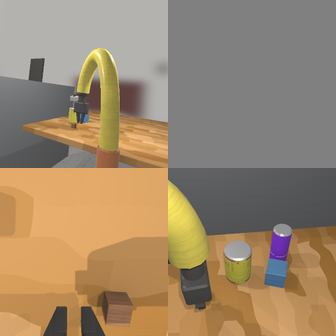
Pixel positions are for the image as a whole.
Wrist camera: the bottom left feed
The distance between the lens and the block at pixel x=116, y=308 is 0.190 m.
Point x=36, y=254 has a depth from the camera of 0.190 m.
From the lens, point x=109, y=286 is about 0.210 m away.
